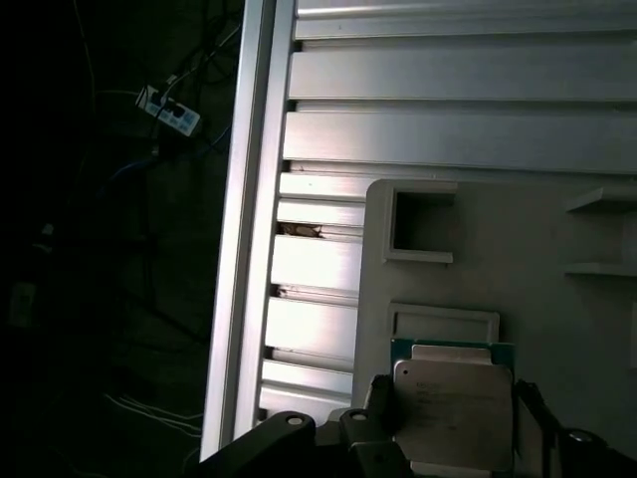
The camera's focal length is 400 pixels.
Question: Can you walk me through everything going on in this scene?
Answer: A black gripper reaches in from the bottom edge, next to a square metal-topped piece with a green edge. Beneath it, a grey moulded plate with raised frames rests on a silver surface made of grooved metal profiles. To the left, the floor is very dark, with loose cables and a white power strip.

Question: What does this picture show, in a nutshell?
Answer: It shows a robot gripper at a square metal-topped part over a grey moulded plate on a grooved metal table, with a dark, cable-strewn floor beside it.

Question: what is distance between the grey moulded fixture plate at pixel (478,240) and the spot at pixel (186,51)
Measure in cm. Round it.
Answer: About 109 cm.

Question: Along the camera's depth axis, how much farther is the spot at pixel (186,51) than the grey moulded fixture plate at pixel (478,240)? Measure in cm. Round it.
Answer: About 85 cm.

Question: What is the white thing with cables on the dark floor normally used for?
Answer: Plugging in several electrical devices

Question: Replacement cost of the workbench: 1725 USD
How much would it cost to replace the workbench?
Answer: Replacing the workbench would cost 1725 USD.

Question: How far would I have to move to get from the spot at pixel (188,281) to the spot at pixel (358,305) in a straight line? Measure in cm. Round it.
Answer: About 90 cm.

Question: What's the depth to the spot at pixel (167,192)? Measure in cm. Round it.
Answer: About 108 cm.

